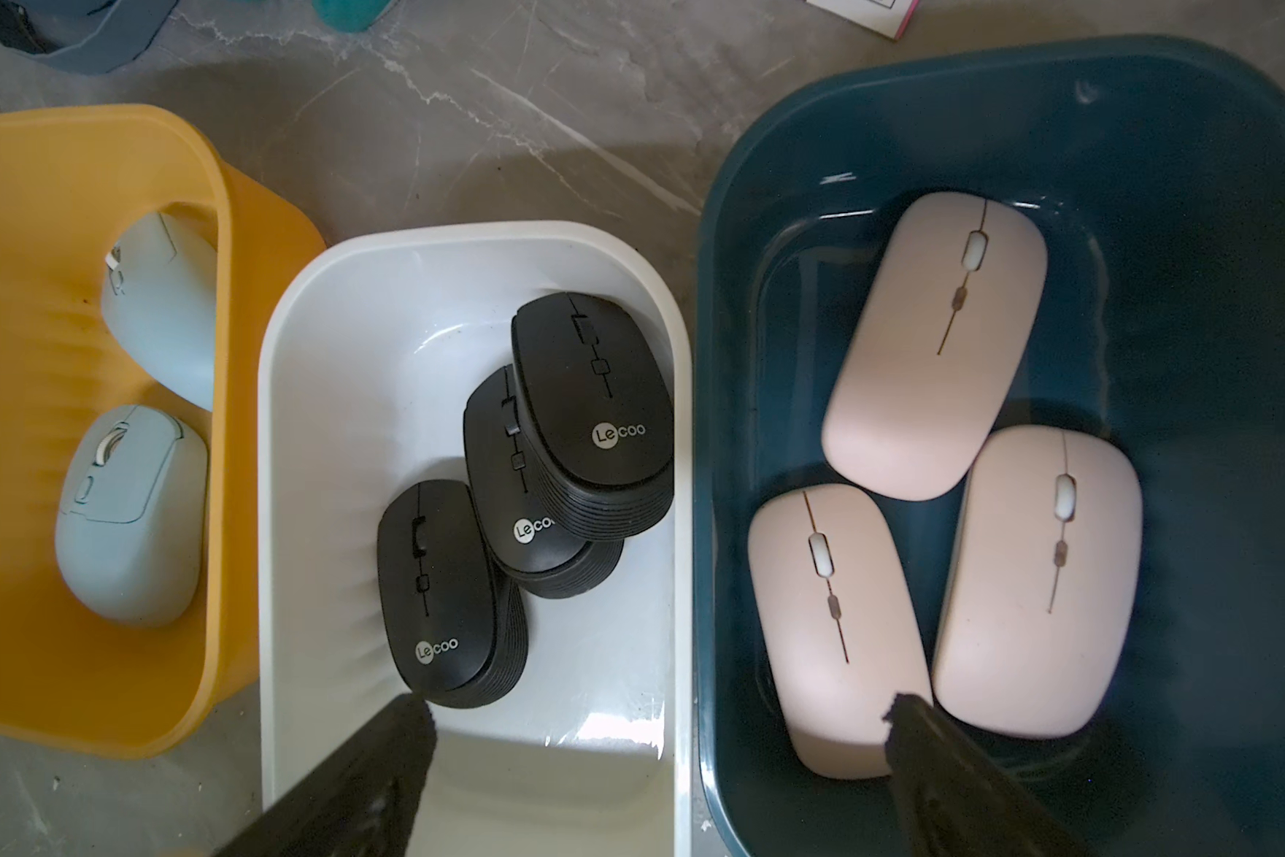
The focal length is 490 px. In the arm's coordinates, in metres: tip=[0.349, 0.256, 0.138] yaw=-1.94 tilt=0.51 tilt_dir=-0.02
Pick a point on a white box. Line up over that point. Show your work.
White box: at (290, 425)
Going straight down, the gripper lands at: (679, 611)
Error right in the picture ≈ -0.152 m
Error up in the picture ≈ 0.056 m
Picture right, in the arm's axes = (cos(yaw), sin(yaw)) = (cos(-1.94), sin(-1.94)) = (-0.361, -0.933)
Picture up, in the arm's axes = (-sin(yaw), cos(yaw)) = (0.933, -0.361)
Move = error right × picture right + error up × picture up = -0.152 × (-0.361, -0.933) + 0.056 × (0.933, -0.361) = (0.107, 0.122) m
New position = tip + move = (0.349, 0.256) + (0.107, 0.122) = (0.456, 0.378) m
Distance to move = √(0.107² + 0.122²) = 0.162 m
Lined up to begin with (within 0.02 m)? 0.162 ≥ 0.02, so no
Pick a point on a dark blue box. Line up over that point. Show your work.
Dark blue box: at (1220, 380)
Going straight down, the gripper lands at: (679, 611)
Error right in the picture ≈ 0.164 m
Error up in the picture ≈ 0.069 m
Picture right, in the arm's axes = (cos(yaw), sin(yaw)) = (cos(-1.94), sin(-1.94)) = (-0.361, -0.933)
Picture up, in the arm's axes = (-sin(yaw), cos(yaw)) = (0.933, -0.361)
Move = error right × picture right + error up × picture up = 0.164 × (-0.361, -0.933) + 0.069 × (0.933, -0.361) = (0.005, -0.178) m
New position = tip + move = (0.349, 0.256) + (0.005, -0.178) = (0.354, 0.078) m
Distance to move = √(0.005² + (-0.178)²) = 0.178 m
Lined up to begin with (within 0.02 m)? 0.178 ≥ 0.02, so no
